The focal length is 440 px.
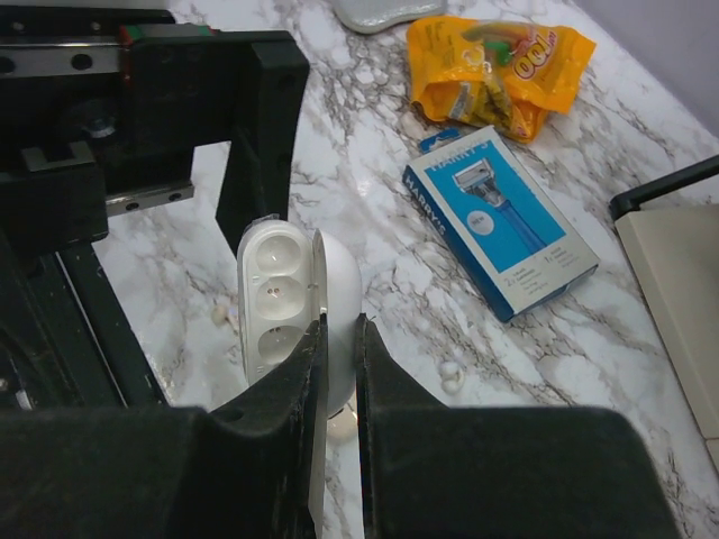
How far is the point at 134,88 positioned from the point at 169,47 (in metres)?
0.018

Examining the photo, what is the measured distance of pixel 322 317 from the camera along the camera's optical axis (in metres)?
0.144

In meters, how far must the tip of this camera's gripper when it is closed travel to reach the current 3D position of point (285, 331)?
0.022

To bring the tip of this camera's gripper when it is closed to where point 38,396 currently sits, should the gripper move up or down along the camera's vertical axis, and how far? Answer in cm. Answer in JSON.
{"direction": "down", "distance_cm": 8.7}

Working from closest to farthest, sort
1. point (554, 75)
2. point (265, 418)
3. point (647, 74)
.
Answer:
point (265, 418)
point (554, 75)
point (647, 74)

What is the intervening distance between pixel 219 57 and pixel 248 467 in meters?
0.147

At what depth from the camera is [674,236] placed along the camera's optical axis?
0.462 m

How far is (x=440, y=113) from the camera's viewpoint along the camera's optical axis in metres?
0.499

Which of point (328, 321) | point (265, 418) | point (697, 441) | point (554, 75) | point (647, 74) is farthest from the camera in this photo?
point (647, 74)

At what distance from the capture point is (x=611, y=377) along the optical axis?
0.426 meters

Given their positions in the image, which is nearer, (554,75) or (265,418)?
(265,418)

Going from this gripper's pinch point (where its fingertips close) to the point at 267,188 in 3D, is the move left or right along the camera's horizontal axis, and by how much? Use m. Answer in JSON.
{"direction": "left", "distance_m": 0.033}

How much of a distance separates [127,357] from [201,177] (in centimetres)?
19.7

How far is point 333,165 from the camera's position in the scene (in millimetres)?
490

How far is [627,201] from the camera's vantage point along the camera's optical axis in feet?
1.561

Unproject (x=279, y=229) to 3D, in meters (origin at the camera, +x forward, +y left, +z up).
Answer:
(0.145, 0.027, 0.014)

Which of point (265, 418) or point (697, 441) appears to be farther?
point (697, 441)

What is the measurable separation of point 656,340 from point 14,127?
0.525 metres

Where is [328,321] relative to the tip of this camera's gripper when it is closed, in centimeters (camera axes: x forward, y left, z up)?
(-0.5, 0.5, 0.3)

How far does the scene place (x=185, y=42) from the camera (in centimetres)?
14.3

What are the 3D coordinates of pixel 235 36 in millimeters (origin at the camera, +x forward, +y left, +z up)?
(153, 44, 82)

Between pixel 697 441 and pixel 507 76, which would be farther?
pixel 507 76

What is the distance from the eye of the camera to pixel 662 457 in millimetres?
401

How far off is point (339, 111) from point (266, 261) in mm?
415

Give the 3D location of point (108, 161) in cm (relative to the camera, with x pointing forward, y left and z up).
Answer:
(17.8, 10.4, 4.5)

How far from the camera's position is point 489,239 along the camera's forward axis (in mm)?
438

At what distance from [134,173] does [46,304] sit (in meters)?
0.292
